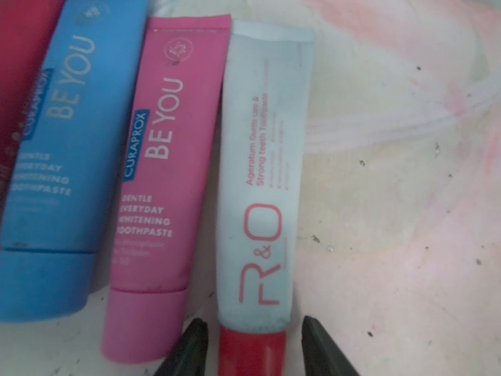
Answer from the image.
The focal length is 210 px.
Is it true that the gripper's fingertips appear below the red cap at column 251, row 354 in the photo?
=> No
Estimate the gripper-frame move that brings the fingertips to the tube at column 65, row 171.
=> Left by 7.5 cm, then up by 6.0 cm, then forward by 1.8 cm
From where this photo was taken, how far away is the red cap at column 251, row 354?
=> Approx. 7.8 cm
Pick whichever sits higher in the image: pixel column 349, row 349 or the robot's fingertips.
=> The robot's fingertips
